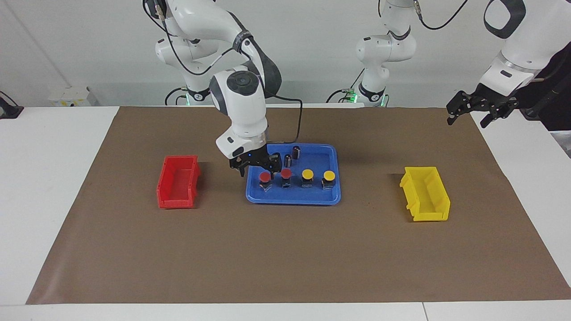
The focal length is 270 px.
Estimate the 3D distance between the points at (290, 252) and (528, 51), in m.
0.760
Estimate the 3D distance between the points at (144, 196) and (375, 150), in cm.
89.0
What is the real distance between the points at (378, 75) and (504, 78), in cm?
68.0
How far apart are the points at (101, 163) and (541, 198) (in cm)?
165.0
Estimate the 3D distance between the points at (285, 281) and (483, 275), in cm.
60.8
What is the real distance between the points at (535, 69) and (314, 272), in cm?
72.8
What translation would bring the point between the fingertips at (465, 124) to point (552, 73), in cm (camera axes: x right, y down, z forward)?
9.9, -9.3, -14.4
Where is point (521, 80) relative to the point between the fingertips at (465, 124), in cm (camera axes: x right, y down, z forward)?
-1.6, -6.3, -19.8
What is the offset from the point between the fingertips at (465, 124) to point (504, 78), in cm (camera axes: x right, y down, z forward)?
-4.7, -6.7, -19.3
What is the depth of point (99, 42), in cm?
160.9
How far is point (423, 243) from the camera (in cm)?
89.1
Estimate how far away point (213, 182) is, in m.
1.012
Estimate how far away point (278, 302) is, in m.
0.781
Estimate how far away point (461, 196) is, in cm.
99.7
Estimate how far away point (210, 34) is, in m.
0.718
